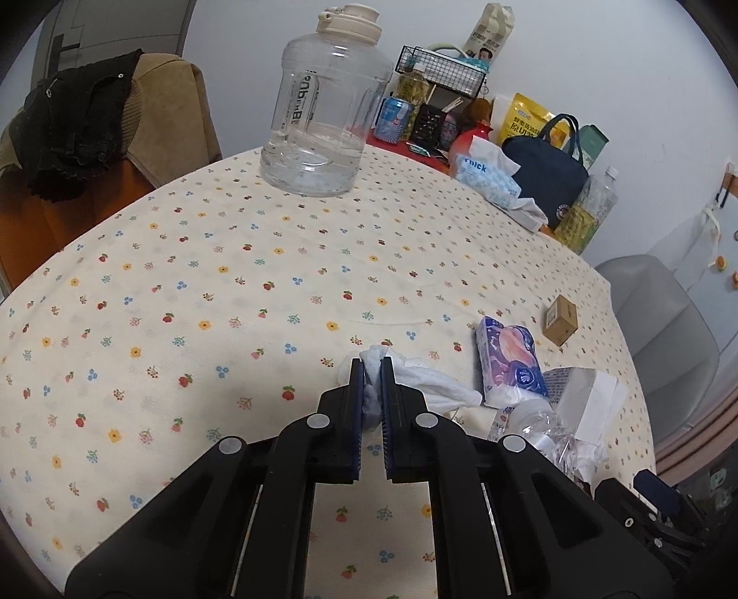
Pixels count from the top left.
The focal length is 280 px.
- Straight-line distance, the spot at (396,148) to the spot at (261,167) (inches)?
= 16.3
- How distant is the spot at (222,266) from the spot at (222,176) (inches)?
= 6.1
- How far do you reckon the spot at (373,259) is from the spot at (437,396) (inches)?
= 5.4
- Compute the depth of the spot at (396,148) in camera coordinates. Answer in inches.
= 23.7
- Is the spot at (222,176) farther from the camera than the spot at (437,396), or is it the other way around?
= spot at (222,176)
- Need depth of the spot at (373,259) from the camera. Answer in inches.
= 9.7
- What's the depth to the spot at (222,266) (inches)?
= 7.3
